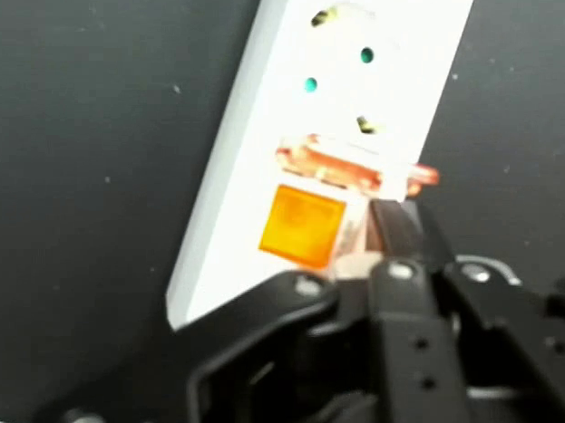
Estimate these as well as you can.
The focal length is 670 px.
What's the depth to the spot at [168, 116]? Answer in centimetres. 20.1 centimetres.
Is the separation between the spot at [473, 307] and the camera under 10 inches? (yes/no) Yes.
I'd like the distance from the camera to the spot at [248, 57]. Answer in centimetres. 19.8 centimetres.
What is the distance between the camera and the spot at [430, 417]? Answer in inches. 3.3 inches.
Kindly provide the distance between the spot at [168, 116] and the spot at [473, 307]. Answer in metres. 0.117 metres.
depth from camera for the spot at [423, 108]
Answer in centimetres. 19.1 centimetres.
